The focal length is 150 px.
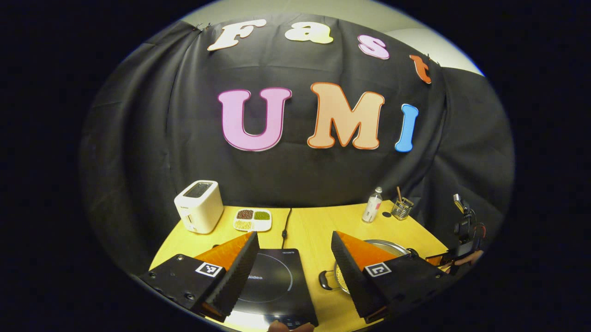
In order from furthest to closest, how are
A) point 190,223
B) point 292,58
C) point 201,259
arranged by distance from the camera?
point 292,58
point 190,223
point 201,259

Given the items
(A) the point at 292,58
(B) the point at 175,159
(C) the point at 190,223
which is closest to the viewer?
(C) the point at 190,223

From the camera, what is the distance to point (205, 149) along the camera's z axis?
0.534m

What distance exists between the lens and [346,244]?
0.359ft

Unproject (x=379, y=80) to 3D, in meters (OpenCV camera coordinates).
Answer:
(0.372, -0.445, 0.463)

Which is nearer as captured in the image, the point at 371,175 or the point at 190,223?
the point at 190,223

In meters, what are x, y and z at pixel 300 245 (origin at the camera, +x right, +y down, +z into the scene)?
(0.015, 0.301, 0.442)

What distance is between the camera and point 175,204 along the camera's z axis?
1.177 ft

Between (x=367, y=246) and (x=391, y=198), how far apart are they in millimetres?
842

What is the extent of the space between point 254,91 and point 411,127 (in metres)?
0.756

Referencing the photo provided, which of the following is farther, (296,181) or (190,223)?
(296,181)

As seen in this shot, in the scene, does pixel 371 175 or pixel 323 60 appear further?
pixel 371 175

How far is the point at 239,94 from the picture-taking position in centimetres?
46.2

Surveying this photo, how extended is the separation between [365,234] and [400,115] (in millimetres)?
628

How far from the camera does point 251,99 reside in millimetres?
476

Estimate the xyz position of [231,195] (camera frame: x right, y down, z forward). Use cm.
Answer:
(-30.6, 14.4, 63.5)

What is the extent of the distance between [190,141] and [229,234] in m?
0.467

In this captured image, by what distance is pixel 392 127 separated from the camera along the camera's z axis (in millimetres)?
556

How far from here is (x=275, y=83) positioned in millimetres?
460

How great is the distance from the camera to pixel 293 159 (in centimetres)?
58.2

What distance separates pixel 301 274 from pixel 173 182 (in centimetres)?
69.6

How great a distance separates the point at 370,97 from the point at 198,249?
910 mm

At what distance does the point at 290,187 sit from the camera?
641 mm
